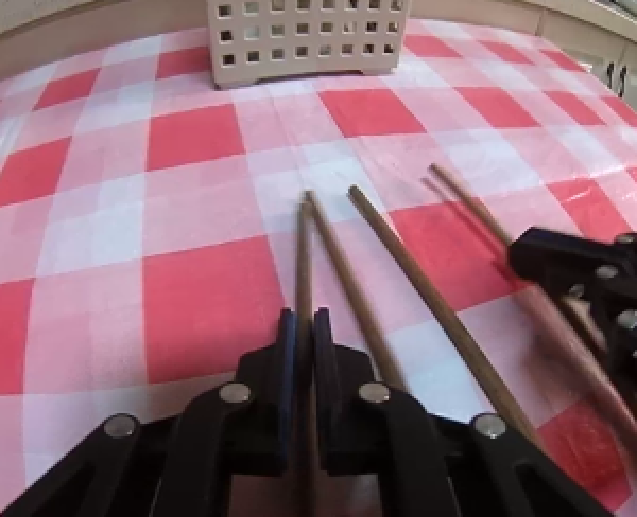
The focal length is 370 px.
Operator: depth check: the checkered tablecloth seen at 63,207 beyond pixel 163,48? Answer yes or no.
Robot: no
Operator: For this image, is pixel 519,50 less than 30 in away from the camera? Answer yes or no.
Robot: yes
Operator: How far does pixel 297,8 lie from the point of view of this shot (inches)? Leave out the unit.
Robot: 7.9
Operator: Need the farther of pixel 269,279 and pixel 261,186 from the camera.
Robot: pixel 261,186
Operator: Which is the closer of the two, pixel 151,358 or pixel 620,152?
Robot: pixel 151,358
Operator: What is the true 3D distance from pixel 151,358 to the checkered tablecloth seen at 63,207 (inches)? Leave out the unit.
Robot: 4.1
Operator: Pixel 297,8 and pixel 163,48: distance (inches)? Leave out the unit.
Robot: 6.2
